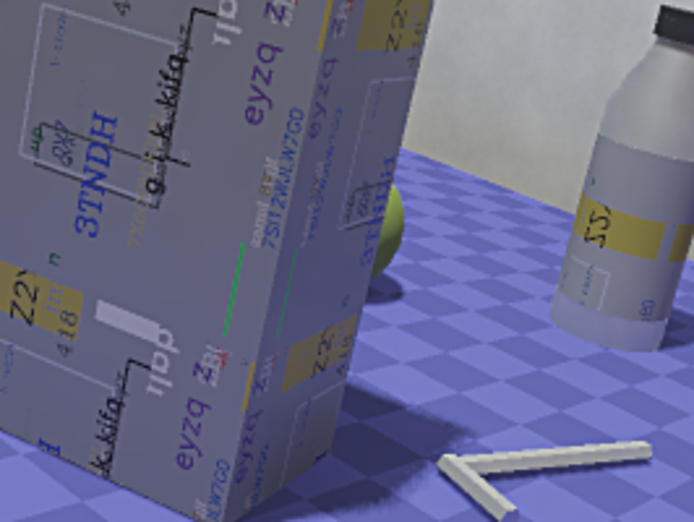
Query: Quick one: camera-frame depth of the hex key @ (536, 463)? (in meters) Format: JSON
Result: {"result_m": 0.386}
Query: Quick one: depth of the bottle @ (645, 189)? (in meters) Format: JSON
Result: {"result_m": 0.507}
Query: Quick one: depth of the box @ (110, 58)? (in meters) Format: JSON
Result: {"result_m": 0.305}
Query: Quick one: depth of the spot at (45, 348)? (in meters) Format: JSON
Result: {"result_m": 0.331}
